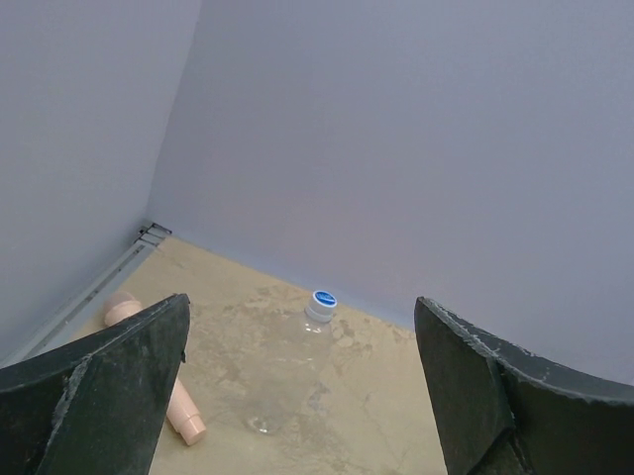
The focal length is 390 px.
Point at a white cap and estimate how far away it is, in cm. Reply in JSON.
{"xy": [322, 304], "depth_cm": 42.3}
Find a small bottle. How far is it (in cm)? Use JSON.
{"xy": [284, 370], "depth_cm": 60.2}
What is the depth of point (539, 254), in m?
0.800
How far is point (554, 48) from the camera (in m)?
0.637
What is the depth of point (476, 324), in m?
0.878
